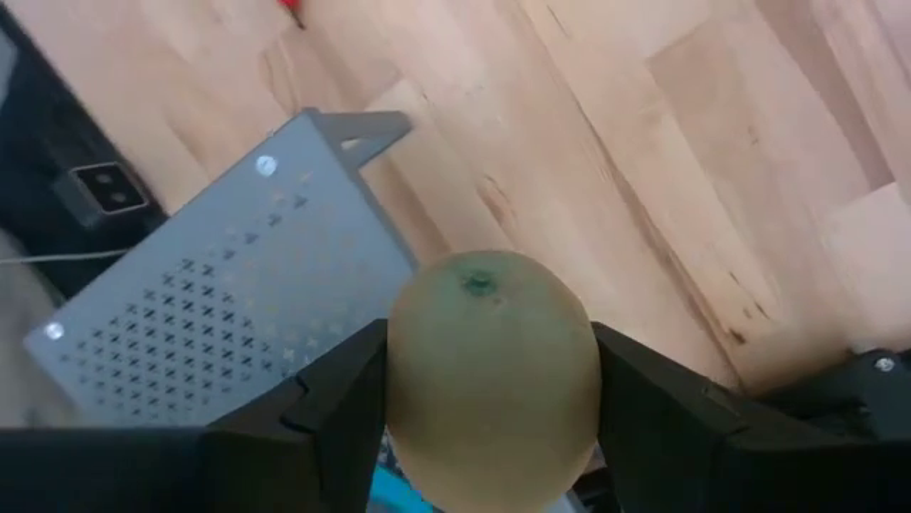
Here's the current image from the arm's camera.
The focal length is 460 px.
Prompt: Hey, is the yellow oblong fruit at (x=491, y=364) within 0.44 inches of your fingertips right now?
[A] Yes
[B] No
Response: B

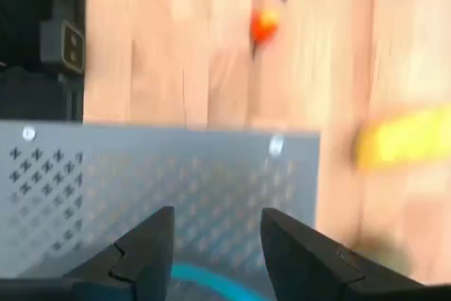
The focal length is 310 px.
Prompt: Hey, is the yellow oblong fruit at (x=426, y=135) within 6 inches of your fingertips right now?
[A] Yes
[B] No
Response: B

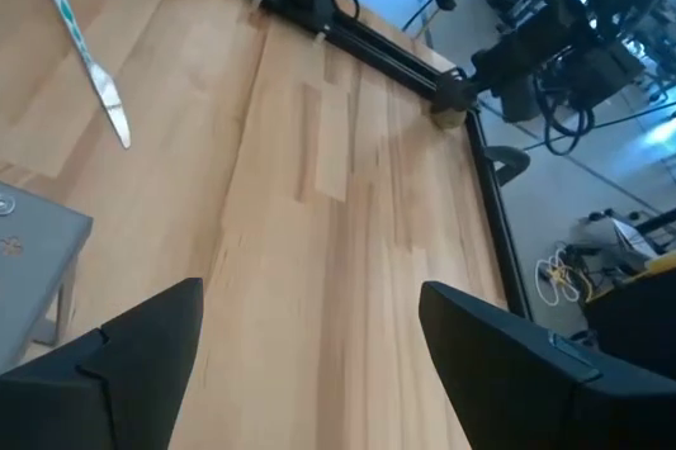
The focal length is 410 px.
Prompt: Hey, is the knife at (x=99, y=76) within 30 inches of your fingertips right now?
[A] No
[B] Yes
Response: B

